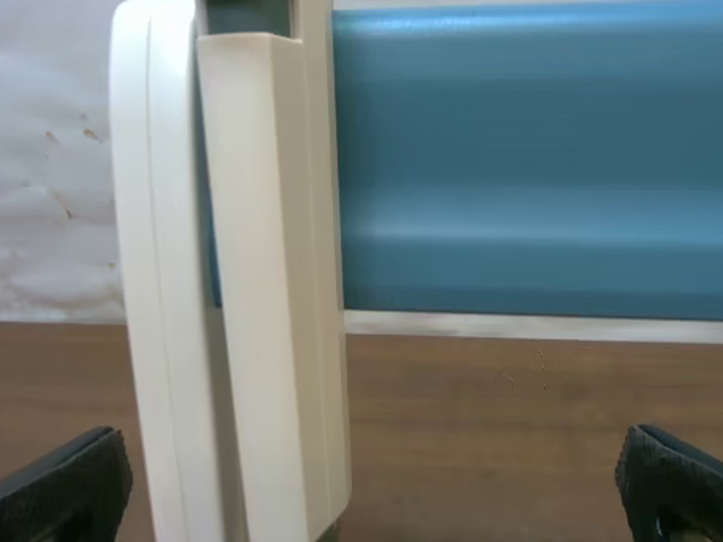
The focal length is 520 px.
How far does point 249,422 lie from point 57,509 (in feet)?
0.123

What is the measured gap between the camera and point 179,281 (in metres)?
0.137

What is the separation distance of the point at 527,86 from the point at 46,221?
487mm

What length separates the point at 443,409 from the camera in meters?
0.390

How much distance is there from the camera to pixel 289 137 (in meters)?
0.098

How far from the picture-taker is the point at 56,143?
445 mm

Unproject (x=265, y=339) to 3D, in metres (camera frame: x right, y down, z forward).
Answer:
(-0.019, 0.014, 0.103)

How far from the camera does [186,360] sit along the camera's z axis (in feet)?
0.467

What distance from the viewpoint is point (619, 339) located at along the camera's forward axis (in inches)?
17.82

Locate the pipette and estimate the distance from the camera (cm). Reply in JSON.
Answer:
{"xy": [271, 301], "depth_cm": 10.1}

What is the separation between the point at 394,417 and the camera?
386mm

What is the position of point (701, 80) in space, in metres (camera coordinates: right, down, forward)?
(0.073, -0.041, 0.110)

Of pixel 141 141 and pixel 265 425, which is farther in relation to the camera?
pixel 141 141

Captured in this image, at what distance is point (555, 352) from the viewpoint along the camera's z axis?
443mm

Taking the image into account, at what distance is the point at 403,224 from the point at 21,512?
0.295ft

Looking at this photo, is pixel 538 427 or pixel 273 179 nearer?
pixel 273 179

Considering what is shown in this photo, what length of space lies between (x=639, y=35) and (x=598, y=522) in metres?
0.285
